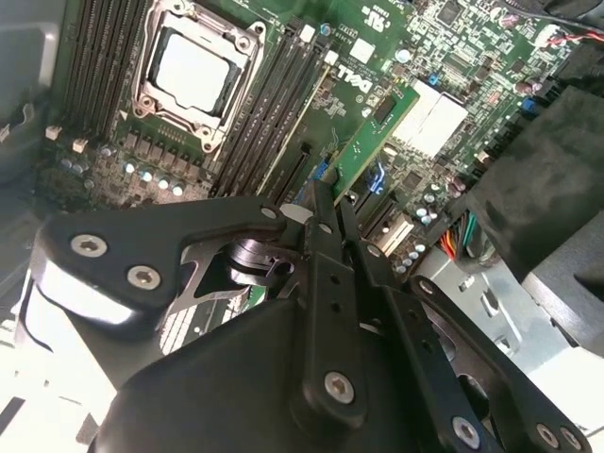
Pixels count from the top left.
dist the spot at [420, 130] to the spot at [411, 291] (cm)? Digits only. 17.8
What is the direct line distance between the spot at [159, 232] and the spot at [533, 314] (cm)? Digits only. 21.5
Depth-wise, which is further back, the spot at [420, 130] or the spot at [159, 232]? spot at [420, 130]
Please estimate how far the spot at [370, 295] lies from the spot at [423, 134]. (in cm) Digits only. 19.2
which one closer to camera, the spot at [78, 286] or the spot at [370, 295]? spot at [78, 286]
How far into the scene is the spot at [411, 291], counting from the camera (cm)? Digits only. 12.0
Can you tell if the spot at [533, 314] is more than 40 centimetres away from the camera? No
